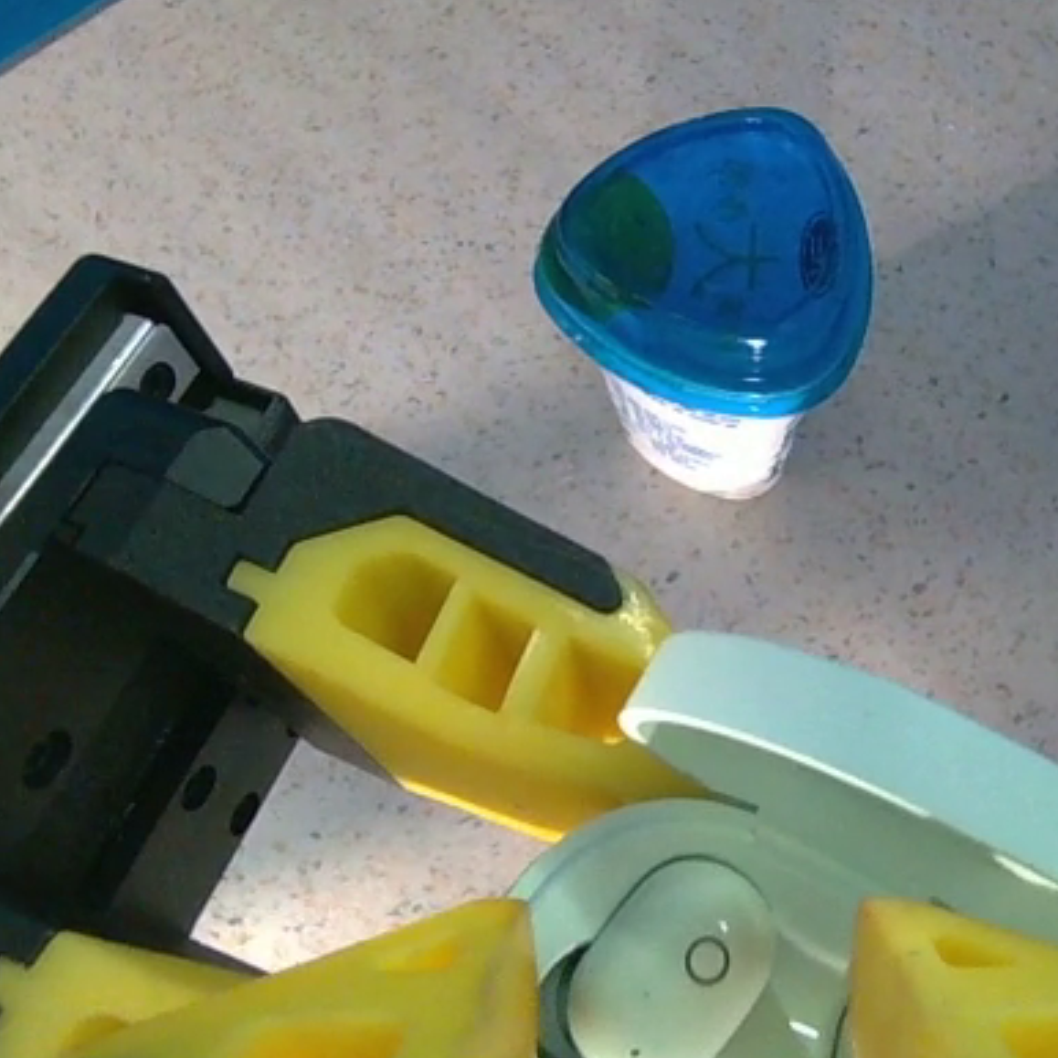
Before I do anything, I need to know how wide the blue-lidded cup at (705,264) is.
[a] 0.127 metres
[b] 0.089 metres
b
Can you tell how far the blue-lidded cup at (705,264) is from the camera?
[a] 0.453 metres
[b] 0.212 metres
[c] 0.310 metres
c
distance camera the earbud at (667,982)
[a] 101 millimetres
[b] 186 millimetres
a
